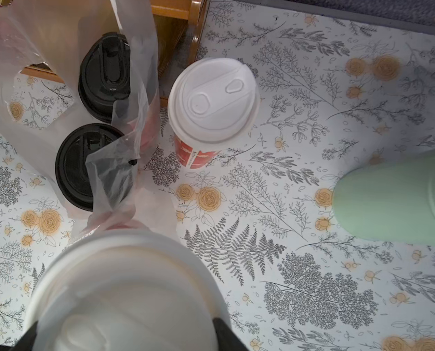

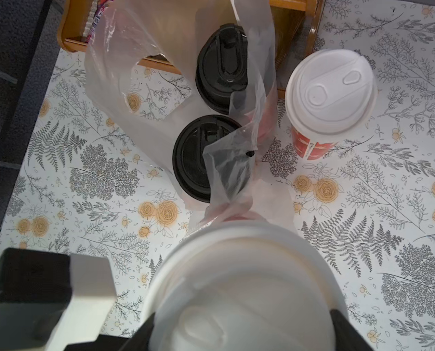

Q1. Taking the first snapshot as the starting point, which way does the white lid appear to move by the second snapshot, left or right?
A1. Right

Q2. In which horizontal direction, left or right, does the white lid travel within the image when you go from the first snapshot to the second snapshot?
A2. Right

